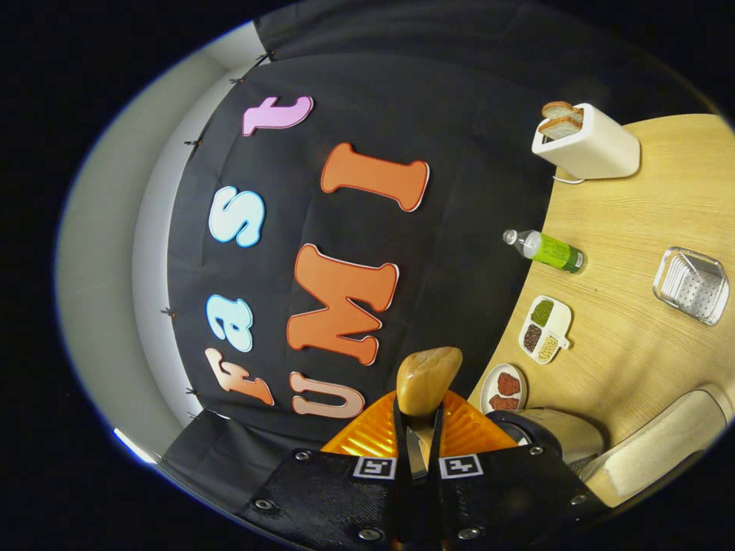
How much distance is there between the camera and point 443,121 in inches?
21.77

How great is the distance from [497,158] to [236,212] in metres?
0.817

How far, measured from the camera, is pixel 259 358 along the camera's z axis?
80.9 cm

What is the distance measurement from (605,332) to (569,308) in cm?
13.8

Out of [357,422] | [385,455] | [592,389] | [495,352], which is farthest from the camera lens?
[495,352]

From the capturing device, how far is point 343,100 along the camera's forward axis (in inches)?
22.52

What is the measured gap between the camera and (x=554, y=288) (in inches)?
19.09

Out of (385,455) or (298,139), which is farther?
(298,139)

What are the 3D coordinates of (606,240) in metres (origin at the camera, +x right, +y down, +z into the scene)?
(0.480, -0.089, 0.313)

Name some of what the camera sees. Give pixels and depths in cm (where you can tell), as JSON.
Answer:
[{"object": "spoon", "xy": [426, 379], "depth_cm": 10.0}, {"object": "cooker", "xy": [557, 431]}]

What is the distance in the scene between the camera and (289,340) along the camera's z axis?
0.763 m

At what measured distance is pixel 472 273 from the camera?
25.70 inches

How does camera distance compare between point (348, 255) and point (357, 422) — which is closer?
point (357, 422)

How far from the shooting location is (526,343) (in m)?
0.512

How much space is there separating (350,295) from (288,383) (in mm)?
500

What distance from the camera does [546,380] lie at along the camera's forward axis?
1.351ft

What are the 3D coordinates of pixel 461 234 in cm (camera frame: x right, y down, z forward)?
(25.6, -13.1, 63.1)

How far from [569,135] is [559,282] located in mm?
405
